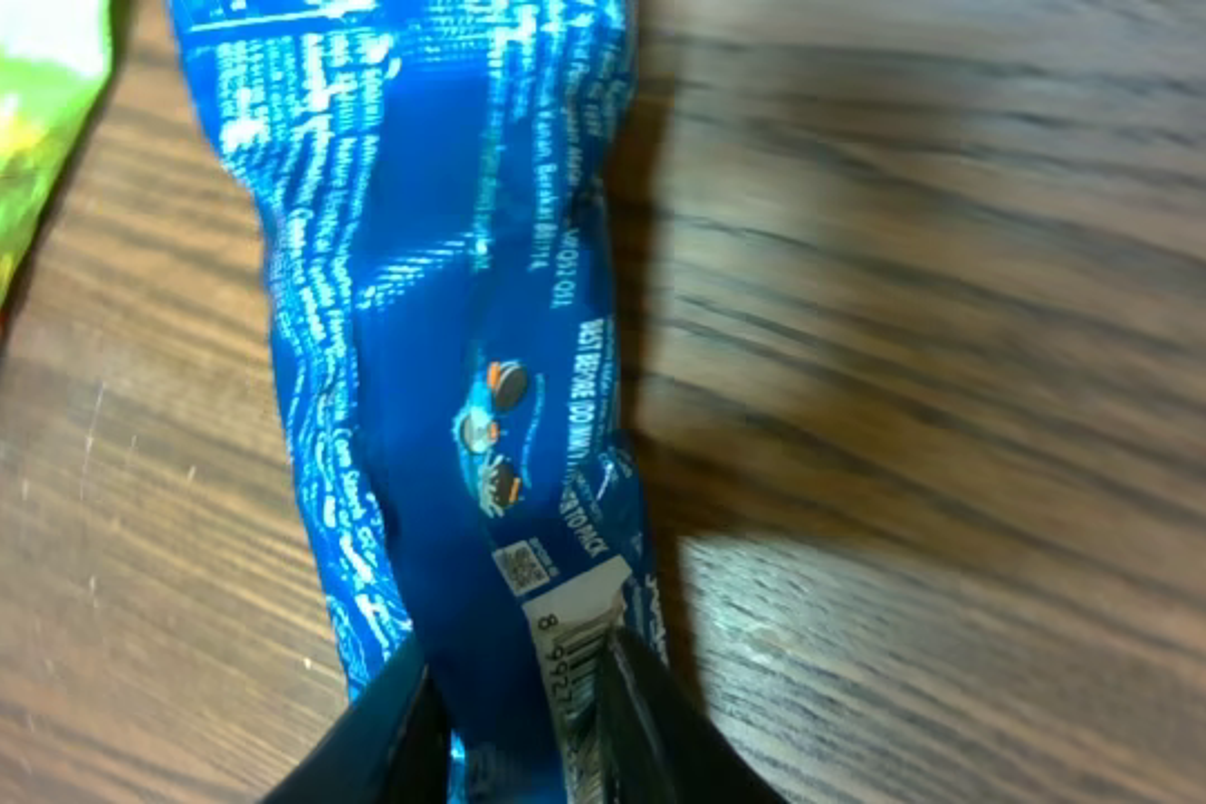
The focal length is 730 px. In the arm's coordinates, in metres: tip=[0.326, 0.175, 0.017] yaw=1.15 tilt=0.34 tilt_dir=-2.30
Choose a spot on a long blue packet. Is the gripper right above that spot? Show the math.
Long blue packet: at (409, 119)
Where the gripper would land: (523, 663)
Gap right in the image ≈ -0.015 m
Gap up in the image ≈ 0.067 m
Image right, in the arm's axes = (cos(yaw), sin(yaw)) = (cos(1.15), sin(1.15)) = (0.408, 0.913)
Image up, in the arm's axes = (-sin(yaw), cos(yaw)) = (-0.913, 0.408)
Move = gap right * image right + gap up * image up = -0.015 * (0.408, 0.913) + 0.067 * (-0.913, 0.408) = (-0.067, 0.014) m
Target = tip + move = (0.326, 0.175) + (-0.067, 0.014) = (0.259, 0.189) m
Length of the move = sqrt((-0.067)^2 + 0.014^2) = 0.068 m
Lined up (within 0.02 m)? 0.068 >= 0.02, so no
